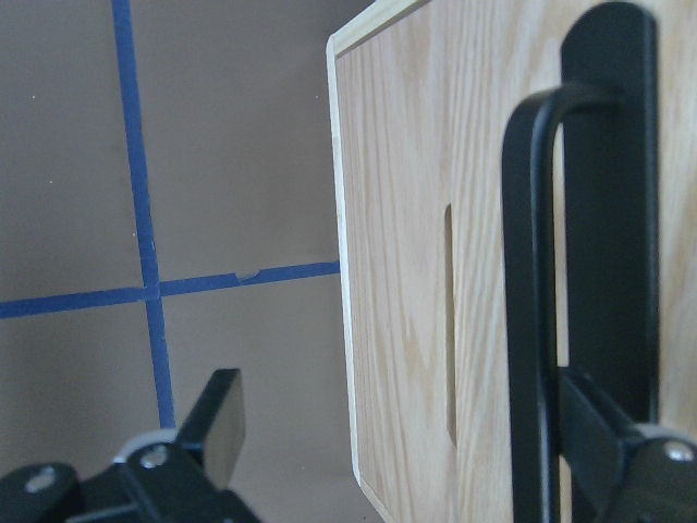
Q1. how much left or right till im lined up with the long black bar handle at pixel (534,272)
In centimeters, please. Tell me briefly.
A1. Just about 3.6 centimetres to the right.

Q2. Vertical offset of the long black bar handle at pixel (534,272) w.r.t. gripper axis, end-effector frame. In centimeters, please. Tell me briefly.
A2. Nudge it 3.9 centimetres up.

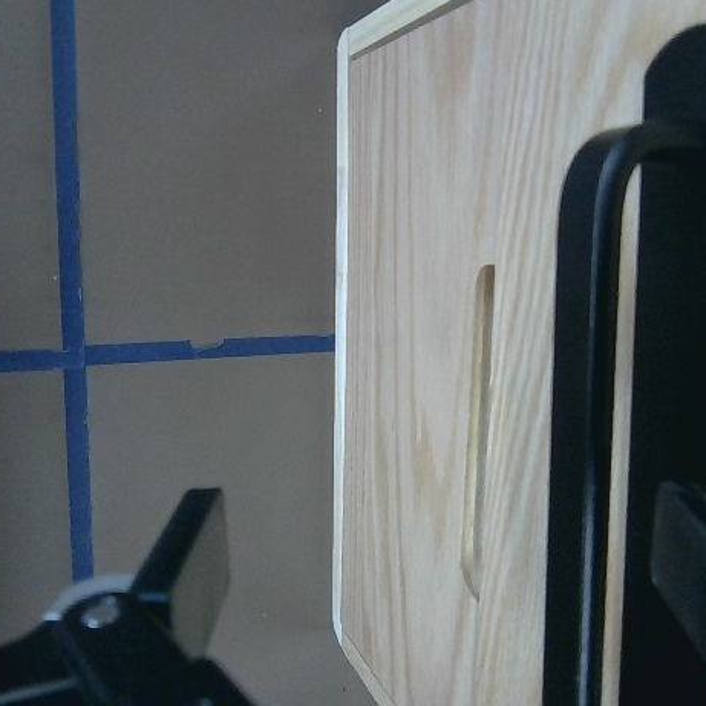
Q3. how much left or right till im lined up with the black handle at pixel (689,353)
In centimeters, please. Tell me briefly.
A3. Just about 5.8 centimetres to the right.

Q4. Vertical offset of the black handle at pixel (689,353) w.r.t. gripper axis, end-effector frame. In centimeters, please. Tell me briefly.
A4. Nudge it 3.3 centimetres up.

